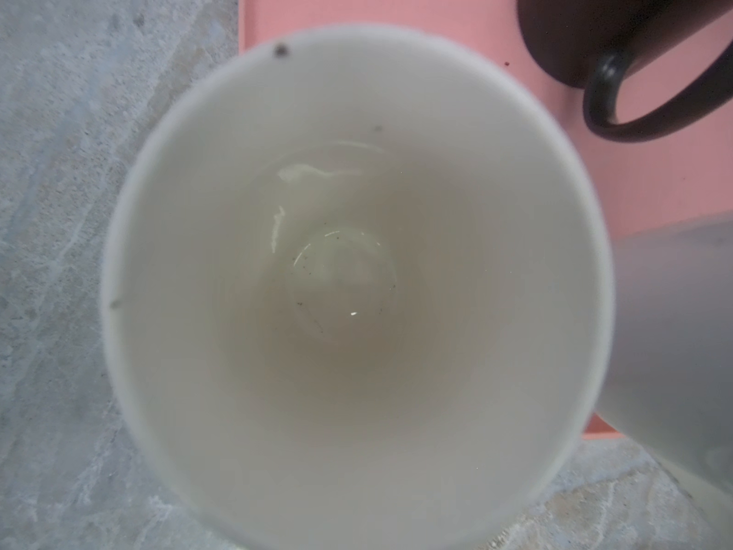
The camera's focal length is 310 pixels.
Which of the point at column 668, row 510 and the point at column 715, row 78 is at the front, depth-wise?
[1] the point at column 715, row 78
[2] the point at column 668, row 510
1
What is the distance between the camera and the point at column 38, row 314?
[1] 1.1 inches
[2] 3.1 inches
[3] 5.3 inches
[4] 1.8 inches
3
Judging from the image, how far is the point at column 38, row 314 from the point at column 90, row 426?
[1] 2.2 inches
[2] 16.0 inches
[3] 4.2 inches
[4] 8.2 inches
1
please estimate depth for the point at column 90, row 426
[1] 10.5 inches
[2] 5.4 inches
2
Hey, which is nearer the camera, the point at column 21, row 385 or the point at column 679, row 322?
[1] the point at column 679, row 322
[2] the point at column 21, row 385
1
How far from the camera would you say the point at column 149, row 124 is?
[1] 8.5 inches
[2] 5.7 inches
2
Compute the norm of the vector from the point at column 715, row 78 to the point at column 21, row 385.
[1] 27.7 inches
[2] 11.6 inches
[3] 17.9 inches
2
